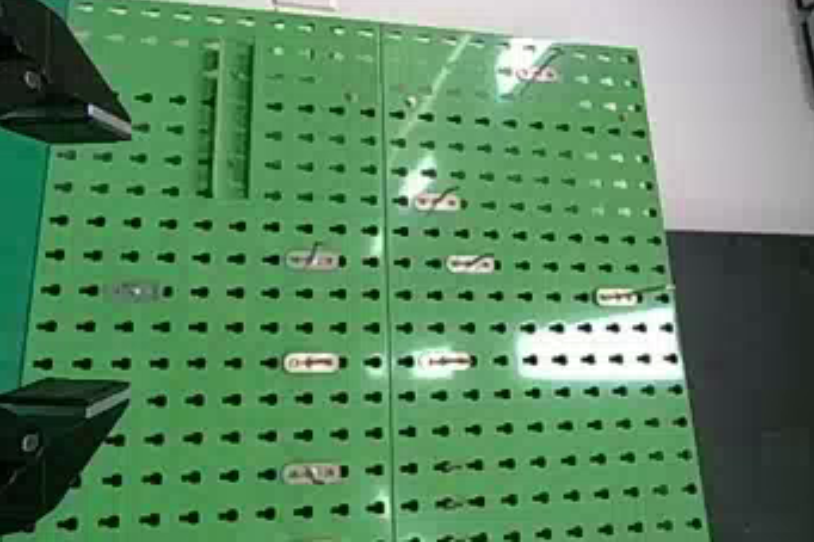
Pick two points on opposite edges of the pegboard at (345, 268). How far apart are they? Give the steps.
Real size ≈ 108.5 cm
Edge pixels: (39, 268), (664, 268)
Size in pixels = 664 − 39 = 625 px
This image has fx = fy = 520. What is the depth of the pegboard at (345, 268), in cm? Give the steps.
Distance = focal length × real size / size in pixels = 520 × 108.5 / 625 = 90.3 cm
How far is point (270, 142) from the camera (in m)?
0.894
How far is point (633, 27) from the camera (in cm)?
125.3
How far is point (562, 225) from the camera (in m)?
0.948
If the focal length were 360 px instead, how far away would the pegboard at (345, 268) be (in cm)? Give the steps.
Distance = focal length × real size / size in pixels = 360 × 108.5 / 625 = 62.5 cm
